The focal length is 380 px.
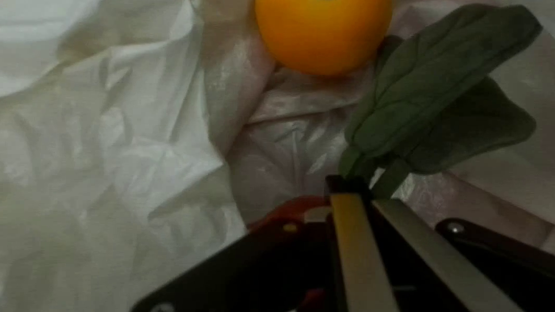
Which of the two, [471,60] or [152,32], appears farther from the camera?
[152,32]

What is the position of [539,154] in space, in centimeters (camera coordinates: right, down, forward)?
(15.3, -0.1, 22.5)

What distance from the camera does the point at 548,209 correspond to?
22.1 centimetres

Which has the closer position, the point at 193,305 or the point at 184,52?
the point at 193,305

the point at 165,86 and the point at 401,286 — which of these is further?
the point at 165,86

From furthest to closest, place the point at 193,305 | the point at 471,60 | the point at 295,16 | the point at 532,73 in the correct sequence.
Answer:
1. the point at 532,73
2. the point at 295,16
3. the point at 471,60
4. the point at 193,305

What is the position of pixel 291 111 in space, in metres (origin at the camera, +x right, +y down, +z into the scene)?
(0.009, -0.027, 0.231)

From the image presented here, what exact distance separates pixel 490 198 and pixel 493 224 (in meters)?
0.01

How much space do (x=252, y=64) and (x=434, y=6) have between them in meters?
0.12

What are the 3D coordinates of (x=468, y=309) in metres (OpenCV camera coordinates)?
(0.039, 0.031, 0.079)

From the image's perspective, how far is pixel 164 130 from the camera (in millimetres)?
209

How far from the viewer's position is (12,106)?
218mm

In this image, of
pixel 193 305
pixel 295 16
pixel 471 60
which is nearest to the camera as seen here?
pixel 193 305

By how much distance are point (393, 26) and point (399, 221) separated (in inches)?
5.92

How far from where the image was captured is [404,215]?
0.418ft

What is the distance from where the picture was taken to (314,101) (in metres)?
0.23

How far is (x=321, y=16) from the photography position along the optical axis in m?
0.19

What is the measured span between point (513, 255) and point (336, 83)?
0.487ft

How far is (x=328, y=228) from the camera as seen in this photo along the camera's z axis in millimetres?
120

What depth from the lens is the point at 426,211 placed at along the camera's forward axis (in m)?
0.23

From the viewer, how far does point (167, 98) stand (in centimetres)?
20.8

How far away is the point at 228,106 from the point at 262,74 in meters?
0.03

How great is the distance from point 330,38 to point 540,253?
0.13m
